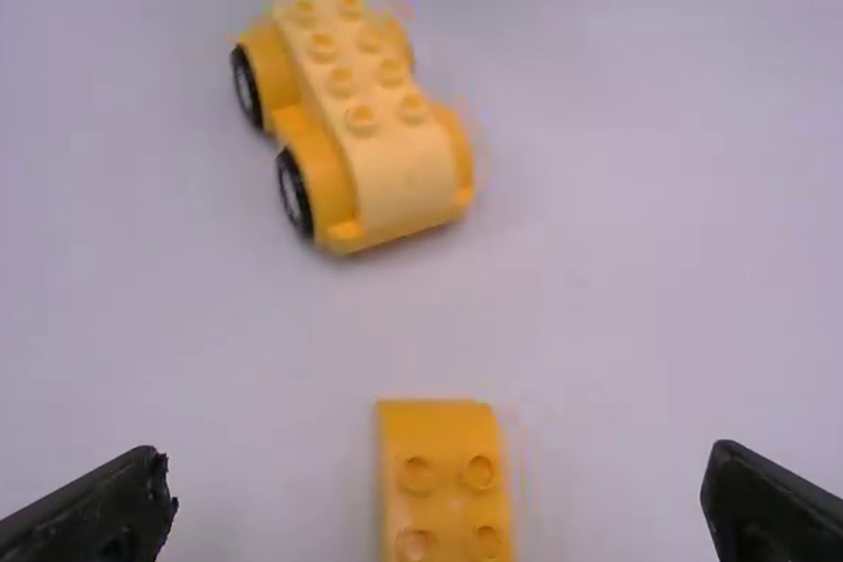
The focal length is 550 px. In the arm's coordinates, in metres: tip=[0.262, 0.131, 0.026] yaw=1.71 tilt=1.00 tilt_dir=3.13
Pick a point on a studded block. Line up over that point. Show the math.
Studded block: pixel (448, 506)
Going straight down, the gripper lands at: (397, 509)
Error right in the picture: about 0.012 m
Error up in the picture: about 0.000 m
Picture right, in the arm's axes = (cos(yaw), sin(yaw)) = (cos(1.71), sin(1.71)) = (-0.139, 0.990)
Picture up, in the arm's axes = (-sin(yaw), cos(yaw)) = (-0.990, -0.139)
Move = error right * picture right + error up * picture up = 0.012 * (-0.139, 0.990) + 0.000 * (-0.990, -0.139) = (-0.002, 0.012) m
Target = tip + move = (0.262, 0.131) + (-0.002, 0.012) = (0.260, 0.143) m
Length of the move = sqrt((-0.002)^2 + 0.012^2) = 0.012 m
Lined up before moving (within 0.02 m)? 0.012 < 0.02, so yes
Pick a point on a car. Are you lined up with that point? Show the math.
Car: pixel (353, 120)
Going straight down, the gripper lands at: (397, 509)
Error right in the picture: about -0.019 m
Error up in the picture: about 0.100 m
Picture right, in the arm's axes = (cos(yaw), sin(yaw)) = (cos(1.71), sin(1.71)) = (-0.139, 0.990)
Picture up, in the arm's axes = (-sin(yaw), cos(yaw)) = (-0.990, -0.139)
Move = error right * picture right + error up * picture up = -0.019 * (-0.139, 0.990) + 0.100 * (-0.990, -0.139) = (-0.096, -0.033) m
Target = tip + move = (0.262, 0.131) + (-0.096, -0.033) = (0.166, 0.098) m
Length of the move = sqrt((-0.096)^2 + (-0.033)^2) = 0.102 m
Lined up (within 0.02 m)? 0.102 >= 0.02, so no
